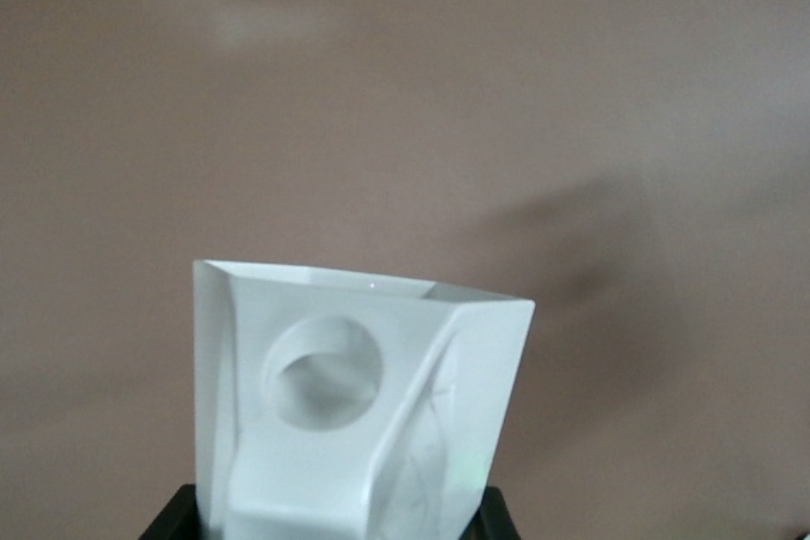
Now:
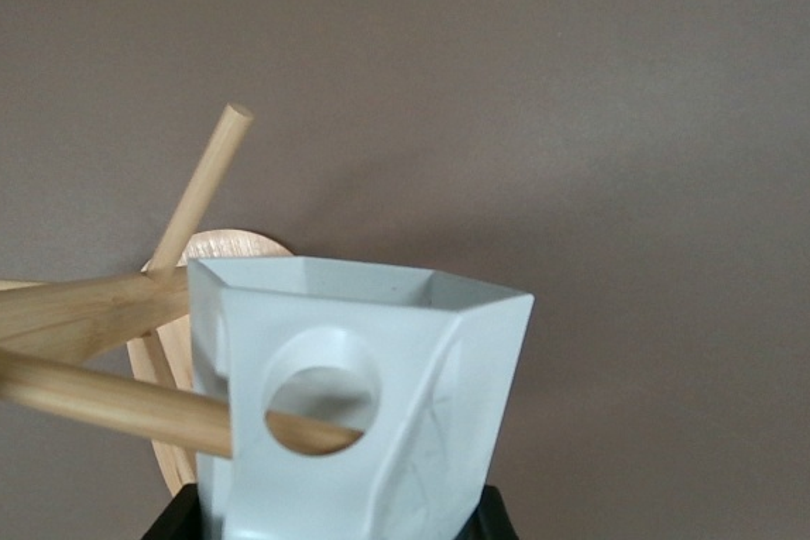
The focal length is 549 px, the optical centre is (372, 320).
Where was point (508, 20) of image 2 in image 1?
[37, 213]
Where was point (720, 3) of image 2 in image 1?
[214, 196]
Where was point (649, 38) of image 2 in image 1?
[162, 221]
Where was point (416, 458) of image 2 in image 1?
moved
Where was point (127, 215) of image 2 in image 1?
out of view
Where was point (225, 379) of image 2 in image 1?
moved
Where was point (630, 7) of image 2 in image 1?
[142, 200]
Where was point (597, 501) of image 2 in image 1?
out of view
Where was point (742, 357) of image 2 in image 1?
hidden
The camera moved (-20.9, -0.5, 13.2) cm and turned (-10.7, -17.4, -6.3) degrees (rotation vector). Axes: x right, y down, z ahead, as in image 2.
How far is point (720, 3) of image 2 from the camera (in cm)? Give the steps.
In image 1: (214, 196)
Lens distortion: small
Corrected for the turn = (214, 196) rotated by (10.7, 17.4, 6.3) degrees = (401, 80)
Shift in x = 401 - 720 = -319 px
Pixels from centre = 401 - 372 = 29 px
Depth = (focal length * move right - pixels from centre * move ahead) / shift = (549 * (-20.9) - 29 * 13.2) / (-319) = (-11474.1 - 382.8) / (-319) = -11856.9 / (-319) = 37.2 cm
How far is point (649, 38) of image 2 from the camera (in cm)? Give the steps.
In image 1: (162, 221)
Lens distortion: small
Corrected for the turn = (162, 221) rotated by (10.7, 17.4, 6.3) degrees = (349, 106)
Shift in x = 349 - 649 = -300 px
Pixels from centre = 349 - 372 = -23 px
Depth = (focal length * move right - pixels from centre * move ahead) / shift = (549 * (-20.9) - (-23) * 13.2) / (-300) = (-11474.1 - (-303.6)) / (-300) = -11170.5 / (-300) = 37.2 cm
